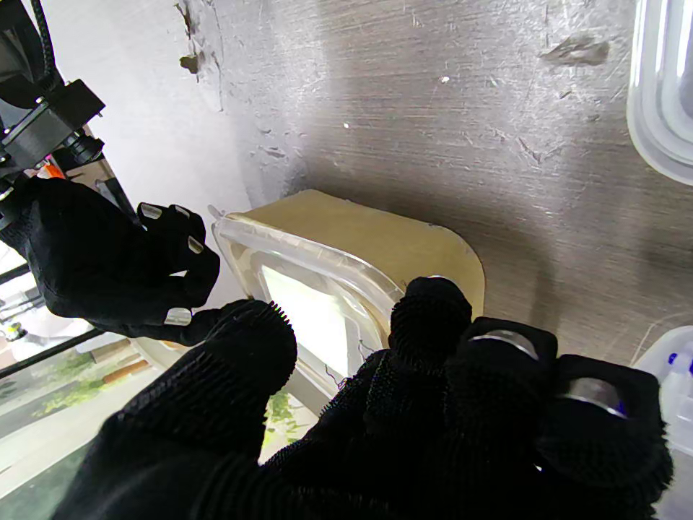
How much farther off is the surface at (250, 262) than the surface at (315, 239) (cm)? around 6.6 centimeters
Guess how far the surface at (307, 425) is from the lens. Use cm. around 49.5 centimeters
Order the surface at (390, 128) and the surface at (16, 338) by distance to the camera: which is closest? the surface at (390, 128)
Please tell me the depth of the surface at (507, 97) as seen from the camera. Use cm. around 13.6 centimeters
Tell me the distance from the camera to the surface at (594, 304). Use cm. around 14.7 centimeters
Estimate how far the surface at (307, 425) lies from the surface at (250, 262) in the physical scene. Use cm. around 31.9 centimeters
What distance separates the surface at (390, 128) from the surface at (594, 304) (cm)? around 11.4 centimeters
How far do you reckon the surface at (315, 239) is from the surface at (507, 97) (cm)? around 9.8 centimeters
